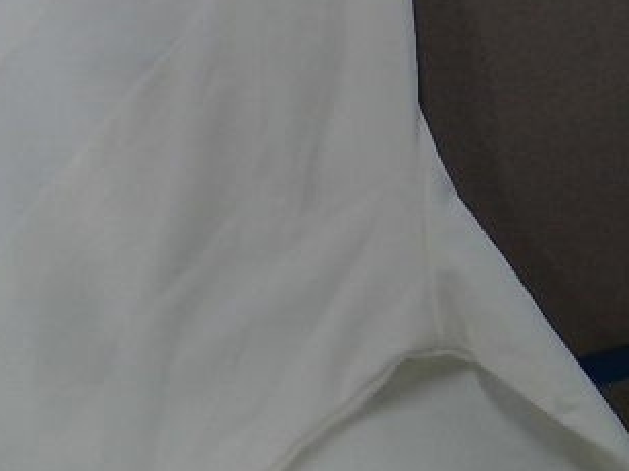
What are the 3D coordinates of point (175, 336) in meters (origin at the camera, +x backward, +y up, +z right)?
(-0.351, -0.038, -0.052)

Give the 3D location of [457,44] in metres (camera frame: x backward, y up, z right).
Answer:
(-0.338, 0.064, 0.048)

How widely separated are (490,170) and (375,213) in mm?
40

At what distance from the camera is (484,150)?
328 mm

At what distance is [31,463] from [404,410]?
151 millimetres

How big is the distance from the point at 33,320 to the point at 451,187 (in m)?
0.173

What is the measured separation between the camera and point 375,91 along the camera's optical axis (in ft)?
1.127

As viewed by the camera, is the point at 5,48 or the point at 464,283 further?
the point at 5,48

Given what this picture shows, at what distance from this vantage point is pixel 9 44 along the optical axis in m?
0.404

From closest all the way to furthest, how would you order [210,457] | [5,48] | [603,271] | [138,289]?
[603,271] → [210,457] → [138,289] → [5,48]

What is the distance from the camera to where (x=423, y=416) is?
12.43 inches

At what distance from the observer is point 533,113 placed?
1.064ft

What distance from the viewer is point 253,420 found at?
0.332 metres

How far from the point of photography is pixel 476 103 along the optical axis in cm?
33.1

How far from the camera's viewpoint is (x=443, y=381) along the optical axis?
31.6cm

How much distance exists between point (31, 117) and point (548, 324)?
0.224 metres

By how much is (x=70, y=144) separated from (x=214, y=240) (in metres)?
0.080

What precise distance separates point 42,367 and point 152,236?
7.0 centimetres

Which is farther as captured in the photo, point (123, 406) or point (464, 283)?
point (123, 406)

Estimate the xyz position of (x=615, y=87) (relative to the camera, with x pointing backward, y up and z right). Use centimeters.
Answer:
(-31.7, 4.6, 9.4)

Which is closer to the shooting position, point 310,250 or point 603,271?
point 603,271

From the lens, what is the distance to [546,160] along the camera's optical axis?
320 millimetres

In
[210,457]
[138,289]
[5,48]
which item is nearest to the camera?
[210,457]
